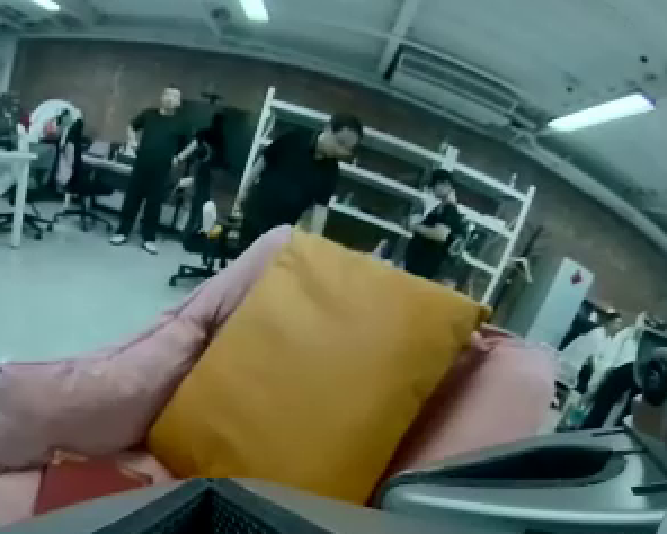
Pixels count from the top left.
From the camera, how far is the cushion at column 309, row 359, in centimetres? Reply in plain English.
By my estimate, the cushion at column 309, row 359 is 50 centimeters from the camera.
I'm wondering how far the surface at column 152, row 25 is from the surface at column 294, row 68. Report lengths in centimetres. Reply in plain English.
In the real scene, the surface at column 294, row 68 and the surface at column 152, row 25 are separated by 192 centimeters, point to point.
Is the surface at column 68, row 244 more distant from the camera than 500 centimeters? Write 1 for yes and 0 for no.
0
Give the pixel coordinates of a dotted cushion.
There isn't a dotted cushion in this view.
